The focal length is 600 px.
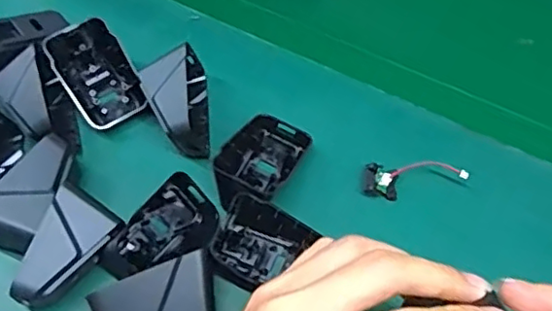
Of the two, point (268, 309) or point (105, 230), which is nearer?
point (268, 309)

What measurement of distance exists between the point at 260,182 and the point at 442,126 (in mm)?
139

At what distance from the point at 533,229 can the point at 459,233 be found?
0.155 feet

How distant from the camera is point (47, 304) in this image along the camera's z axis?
1.197ft

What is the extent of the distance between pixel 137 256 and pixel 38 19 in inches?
8.02

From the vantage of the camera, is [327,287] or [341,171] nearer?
[327,287]

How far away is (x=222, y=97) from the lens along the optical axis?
0.443 metres

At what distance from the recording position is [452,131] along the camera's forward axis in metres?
0.427

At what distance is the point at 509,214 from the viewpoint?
389 mm

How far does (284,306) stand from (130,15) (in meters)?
0.326

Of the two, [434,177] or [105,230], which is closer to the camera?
[105,230]

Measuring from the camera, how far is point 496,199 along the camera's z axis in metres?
0.394

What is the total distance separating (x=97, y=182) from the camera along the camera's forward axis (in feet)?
1.354

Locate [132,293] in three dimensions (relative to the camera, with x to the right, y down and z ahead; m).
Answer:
(-0.078, 0.075, 0.332)

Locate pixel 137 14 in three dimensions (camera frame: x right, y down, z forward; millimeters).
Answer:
(-112, -115, 490)

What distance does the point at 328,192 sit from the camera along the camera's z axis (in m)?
0.405

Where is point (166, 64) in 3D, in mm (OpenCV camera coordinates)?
(-74, -62, 411)

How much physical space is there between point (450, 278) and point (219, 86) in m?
0.246

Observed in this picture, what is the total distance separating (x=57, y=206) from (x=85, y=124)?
0.086 m

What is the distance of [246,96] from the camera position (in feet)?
1.461

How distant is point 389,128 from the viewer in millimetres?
429

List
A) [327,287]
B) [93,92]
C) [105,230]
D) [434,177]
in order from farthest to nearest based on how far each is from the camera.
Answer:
[93,92]
[434,177]
[105,230]
[327,287]

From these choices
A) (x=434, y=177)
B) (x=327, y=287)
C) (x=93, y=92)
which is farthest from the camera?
(x=93, y=92)
